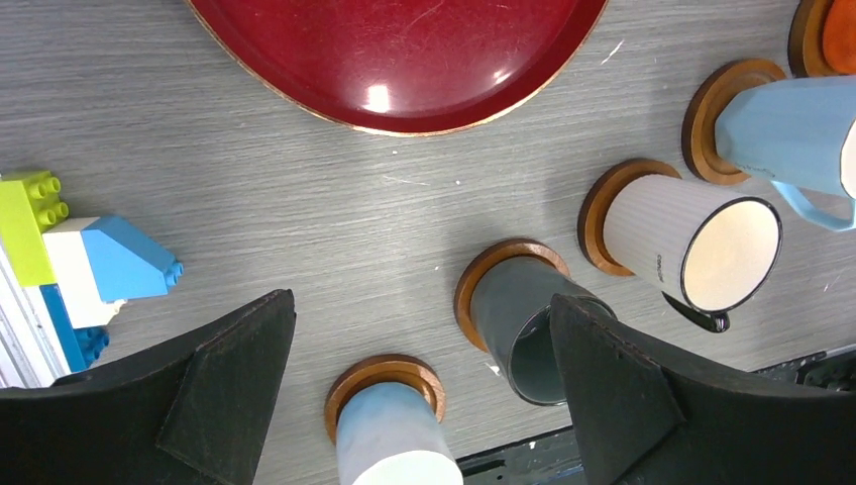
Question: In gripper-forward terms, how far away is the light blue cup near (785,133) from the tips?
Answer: Roughly 18.2 cm ahead of the tips.

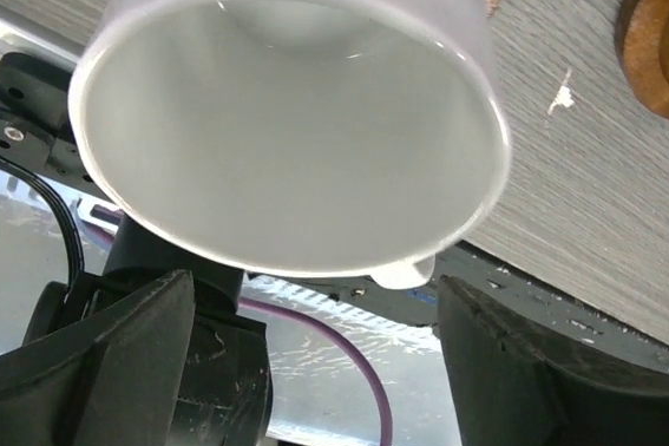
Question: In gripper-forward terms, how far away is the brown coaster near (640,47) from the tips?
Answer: Roughly 7.3 cm ahead of the tips.

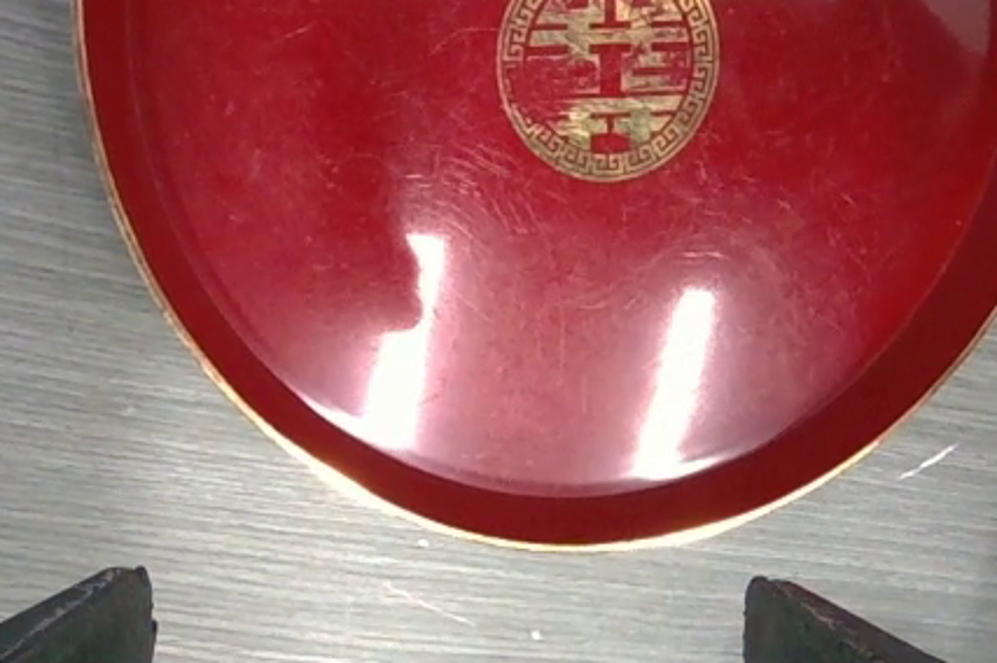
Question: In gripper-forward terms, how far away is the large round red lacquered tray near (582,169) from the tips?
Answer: Roughly 19.0 cm ahead of the tips.

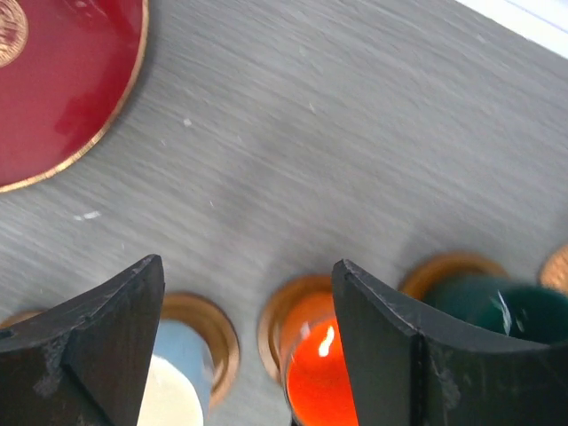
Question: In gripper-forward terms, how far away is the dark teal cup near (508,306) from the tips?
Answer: Roughly 4.1 cm ahead of the tips.

